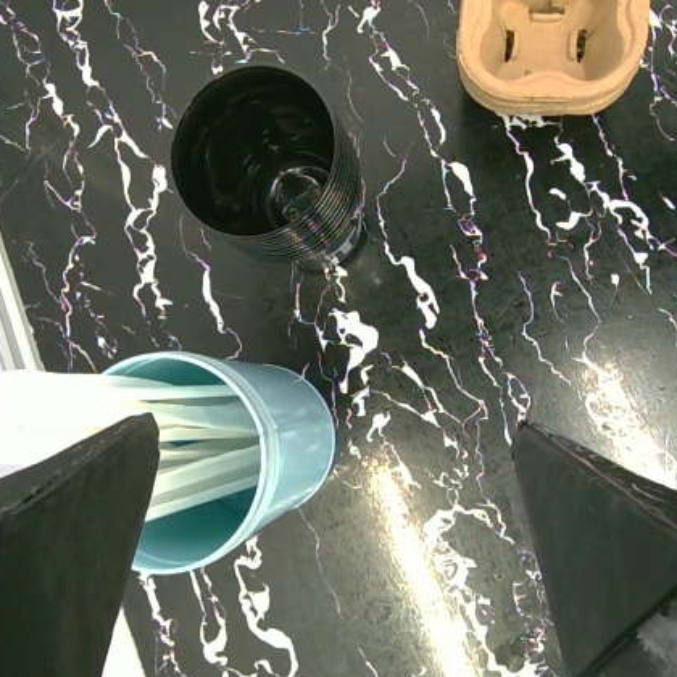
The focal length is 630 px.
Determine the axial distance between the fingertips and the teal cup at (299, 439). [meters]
About 0.108 m.
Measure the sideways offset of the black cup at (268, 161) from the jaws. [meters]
0.045 m to the left.
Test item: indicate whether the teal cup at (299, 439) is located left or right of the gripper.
Left.
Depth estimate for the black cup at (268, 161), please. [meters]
About 0.384 m.
